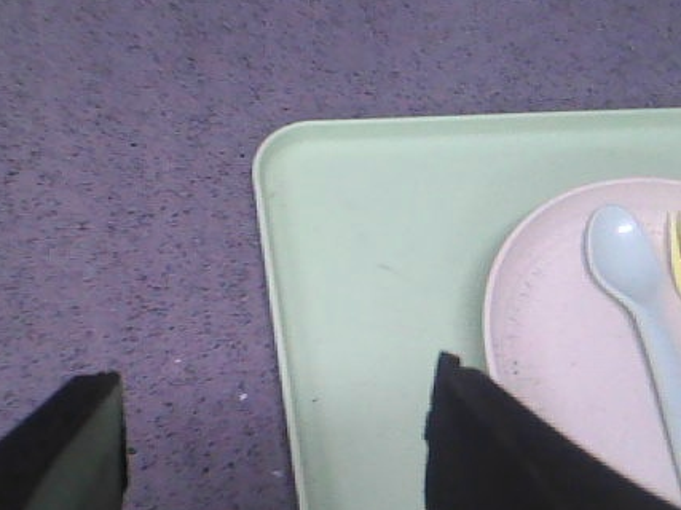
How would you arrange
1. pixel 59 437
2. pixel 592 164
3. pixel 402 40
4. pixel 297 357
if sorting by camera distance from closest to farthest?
1. pixel 59 437
2. pixel 297 357
3. pixel 592 164
4. pixel 402 40

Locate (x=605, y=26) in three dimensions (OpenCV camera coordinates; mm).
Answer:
(167, -145, 511)

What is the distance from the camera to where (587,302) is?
39.5 centimetres

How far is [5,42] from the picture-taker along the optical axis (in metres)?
0.423

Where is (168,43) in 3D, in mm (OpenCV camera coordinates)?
(-99, -122, 442)

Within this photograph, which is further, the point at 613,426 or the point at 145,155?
the point at 145,155

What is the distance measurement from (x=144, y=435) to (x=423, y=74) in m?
0.264

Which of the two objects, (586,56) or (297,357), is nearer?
(297,357)

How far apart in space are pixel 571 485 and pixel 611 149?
397 millimetres

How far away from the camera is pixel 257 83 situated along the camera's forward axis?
1.434ft

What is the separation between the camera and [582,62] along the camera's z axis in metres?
0.490

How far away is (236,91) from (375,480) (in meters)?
0.223

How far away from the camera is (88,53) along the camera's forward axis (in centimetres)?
42.8

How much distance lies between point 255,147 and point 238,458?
167 millimetres

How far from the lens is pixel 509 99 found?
1.522 feet

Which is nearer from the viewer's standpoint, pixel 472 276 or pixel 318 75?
pixel 472 276

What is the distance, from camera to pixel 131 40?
1.439 feet

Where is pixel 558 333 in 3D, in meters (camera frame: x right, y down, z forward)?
(0.102, 0.037, 0.381)

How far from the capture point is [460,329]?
37.5cm

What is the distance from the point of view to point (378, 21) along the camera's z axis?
0.482 meters

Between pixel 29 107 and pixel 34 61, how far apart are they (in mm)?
33

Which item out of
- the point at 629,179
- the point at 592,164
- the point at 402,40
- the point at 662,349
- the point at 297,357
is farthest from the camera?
the point at 402,40

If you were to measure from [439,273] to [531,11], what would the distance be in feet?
0.707
